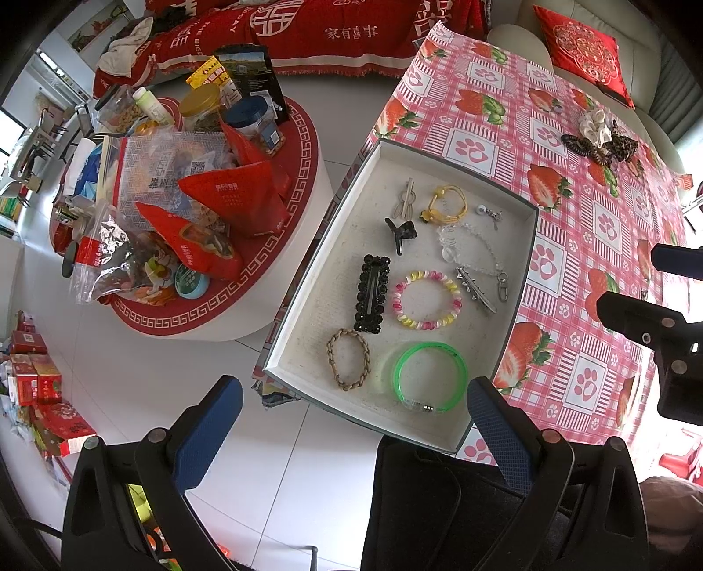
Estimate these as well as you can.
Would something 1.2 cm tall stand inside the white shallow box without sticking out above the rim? Yep
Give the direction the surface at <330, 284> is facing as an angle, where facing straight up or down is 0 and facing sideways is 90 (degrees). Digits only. 1
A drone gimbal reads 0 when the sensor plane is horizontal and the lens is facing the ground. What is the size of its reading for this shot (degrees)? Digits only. 13
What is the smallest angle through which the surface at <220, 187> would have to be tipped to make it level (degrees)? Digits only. 71
